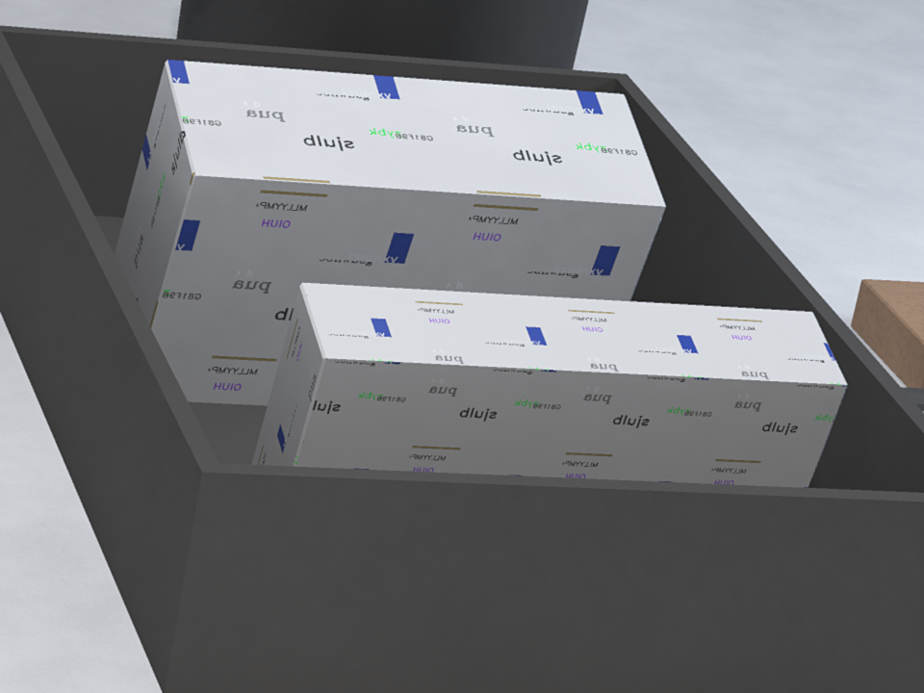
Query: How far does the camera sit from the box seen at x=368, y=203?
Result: That's 1.33 m.
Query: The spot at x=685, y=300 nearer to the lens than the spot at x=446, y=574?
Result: No
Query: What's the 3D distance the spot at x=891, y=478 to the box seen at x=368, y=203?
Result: About 0.20 m, straight-line.
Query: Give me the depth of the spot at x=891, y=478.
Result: Depth: 1.30 m.
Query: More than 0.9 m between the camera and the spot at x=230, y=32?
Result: Yes
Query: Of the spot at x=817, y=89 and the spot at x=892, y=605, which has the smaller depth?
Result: The spot at x=892, y=605, I think.
